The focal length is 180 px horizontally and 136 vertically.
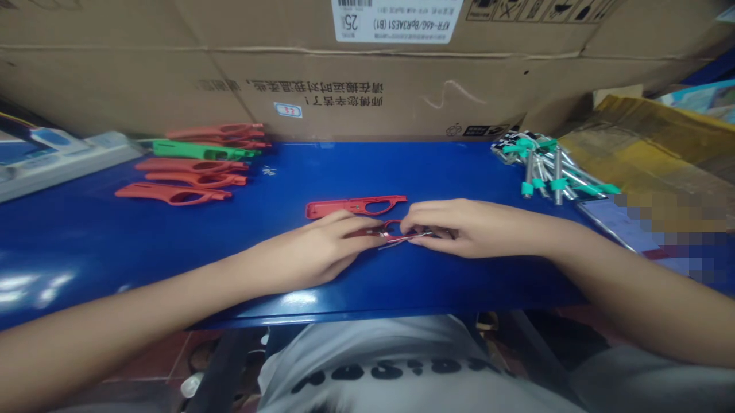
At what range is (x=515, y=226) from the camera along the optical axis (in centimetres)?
16.3

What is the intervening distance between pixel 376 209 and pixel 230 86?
0.335 metres

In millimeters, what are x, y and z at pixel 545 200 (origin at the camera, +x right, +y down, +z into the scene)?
(287, -13, 308)

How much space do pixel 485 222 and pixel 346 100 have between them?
326 millimetres

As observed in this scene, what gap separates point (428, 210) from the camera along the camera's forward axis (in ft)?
0.635

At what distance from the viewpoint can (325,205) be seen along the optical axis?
0.276 meters

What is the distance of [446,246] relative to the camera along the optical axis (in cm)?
19.5

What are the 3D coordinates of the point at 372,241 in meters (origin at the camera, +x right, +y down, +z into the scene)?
(-0.001, 0.049, 0.197)

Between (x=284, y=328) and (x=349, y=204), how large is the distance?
0.355 meters

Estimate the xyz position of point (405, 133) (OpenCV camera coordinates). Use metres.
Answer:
(0.066, -0.198, 0.377)

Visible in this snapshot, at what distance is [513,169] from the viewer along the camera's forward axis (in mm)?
370

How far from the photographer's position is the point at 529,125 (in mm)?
385

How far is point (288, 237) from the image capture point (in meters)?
0.171

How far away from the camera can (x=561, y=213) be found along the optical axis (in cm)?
30.0

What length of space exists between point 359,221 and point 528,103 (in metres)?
0.430

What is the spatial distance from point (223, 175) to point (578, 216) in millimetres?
574

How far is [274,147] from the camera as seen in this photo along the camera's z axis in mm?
381
